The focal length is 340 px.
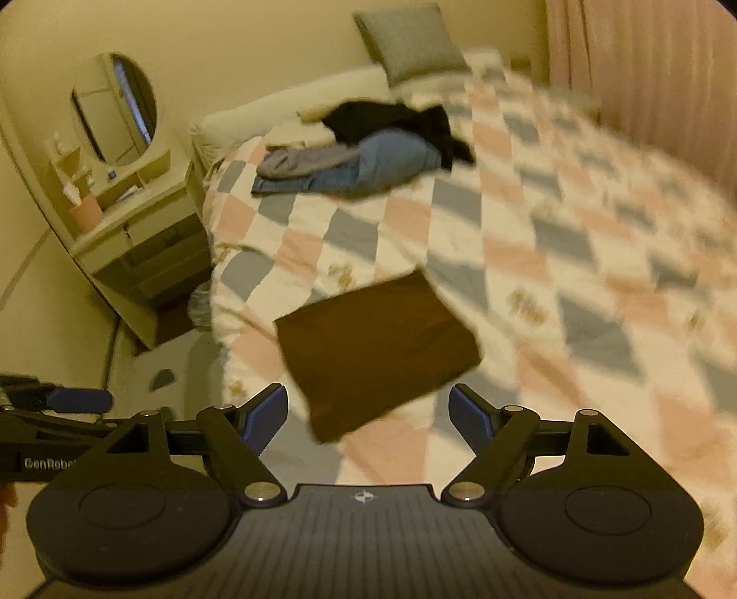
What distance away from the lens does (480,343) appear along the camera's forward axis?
1.619 feet

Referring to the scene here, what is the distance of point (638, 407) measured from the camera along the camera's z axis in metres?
0.363

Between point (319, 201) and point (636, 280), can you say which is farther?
point (319, 201)

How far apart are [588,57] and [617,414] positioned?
2.080m

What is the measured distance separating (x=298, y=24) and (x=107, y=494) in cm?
170.7

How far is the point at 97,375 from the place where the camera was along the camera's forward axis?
1193 millimetres

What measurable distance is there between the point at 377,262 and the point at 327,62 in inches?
48.77

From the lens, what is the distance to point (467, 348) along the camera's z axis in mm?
490

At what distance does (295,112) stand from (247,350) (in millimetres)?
1082

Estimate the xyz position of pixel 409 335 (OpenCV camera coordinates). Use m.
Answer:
(0.061, 0.034, 0.523)

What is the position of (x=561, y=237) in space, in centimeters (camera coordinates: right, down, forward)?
(40.1, -15.8, 62.5)

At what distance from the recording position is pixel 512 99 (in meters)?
1.064

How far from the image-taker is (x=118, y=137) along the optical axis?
1239 mm

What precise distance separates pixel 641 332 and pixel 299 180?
870mm

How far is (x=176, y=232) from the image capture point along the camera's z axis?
1.427 metres

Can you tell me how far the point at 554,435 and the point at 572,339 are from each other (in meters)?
0.471

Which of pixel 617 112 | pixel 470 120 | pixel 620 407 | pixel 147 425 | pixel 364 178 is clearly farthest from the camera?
pixel 617 112

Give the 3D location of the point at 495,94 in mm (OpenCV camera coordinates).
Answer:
(506, -884, 1110)

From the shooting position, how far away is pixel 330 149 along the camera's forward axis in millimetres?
882

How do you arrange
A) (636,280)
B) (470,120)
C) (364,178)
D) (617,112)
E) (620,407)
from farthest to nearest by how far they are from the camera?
(617,112) > (470,120) > (364,178) > (636,280) > (620,407)

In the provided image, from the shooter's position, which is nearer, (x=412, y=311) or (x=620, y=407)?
(x=620, y=407)

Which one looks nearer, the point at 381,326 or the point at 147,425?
the point at 147,425

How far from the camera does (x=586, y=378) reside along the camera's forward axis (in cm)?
41.8
